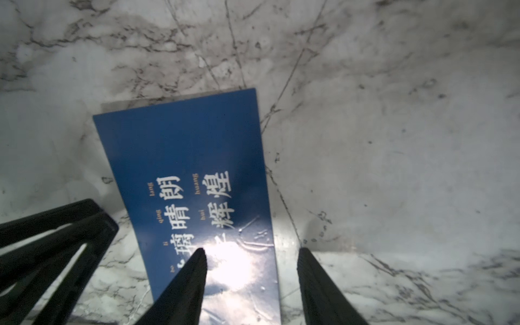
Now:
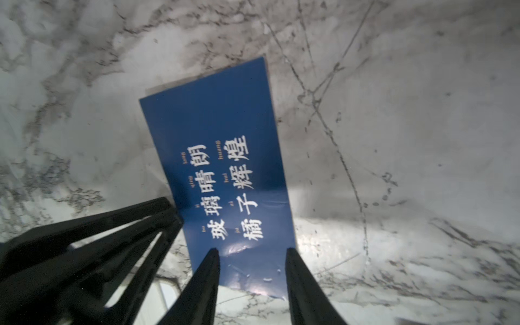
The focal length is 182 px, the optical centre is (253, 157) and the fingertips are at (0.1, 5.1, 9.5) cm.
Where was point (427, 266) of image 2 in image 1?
[358, 294]
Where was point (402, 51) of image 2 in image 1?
[331, 99]
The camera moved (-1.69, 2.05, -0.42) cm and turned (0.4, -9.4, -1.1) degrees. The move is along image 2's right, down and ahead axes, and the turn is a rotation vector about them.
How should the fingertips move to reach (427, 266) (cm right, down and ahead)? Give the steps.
In image 1: (358, 294)
Lens distortion: small
With the camera's turn undone = (358, 294) rotated by (-0.4, 9.4, 1.1) degrees = (400, 315)
Shift in y = 315 - 266 = 49 px
Pixels from centre = 315 - 157 = 158 px
Depth = (focal length · move down - pixels from centre · move ahead) / shift = (182 · 2.05 - 158 · (-0.42)) / 49 = (373.1 - (-66.36)) / 49 = 439.46 / 49 = 9.0 cm
Right of the camera ≈ 8.6 cm
Down from the camera ≈ 5.0 cm
Offset = (right, down, depth) - fingertips = (8.6, 5.0, 9.0) - (0.1, 5.1, 9.5) = (8.5, -0.1, -0.5) cm
Between the fingers? no
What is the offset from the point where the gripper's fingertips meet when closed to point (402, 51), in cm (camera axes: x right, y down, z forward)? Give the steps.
In image 1: (331, 99)
Lens distortion: small
With the camera's turn undone = (331, 99) rotated by (-0.4, 9.4, 1.1) degrees = (370, 97)
Shift in y = 97 - 51 = 46 px
Pixels from centre = 97 - 157 = -60 px
Depth = (focal length · move down - pixels from centre · move ahead) / shift = (182 · 2.05 - (-60) · (-0.42)) / 46 = (373.1 - 25.2) / 46 = 347.9 / 46 = 7.6 cm
Right of the camera ≈ 6.3 cm
Down from the camera ≈ -4.1 cm
Offset = (right, down, depth) - fingertips = (6.3, -4.1, 7.6) - (0.1, 5.1, 9.5) = (6.2, -9.2, -1.9) cm
Between the fingers? no
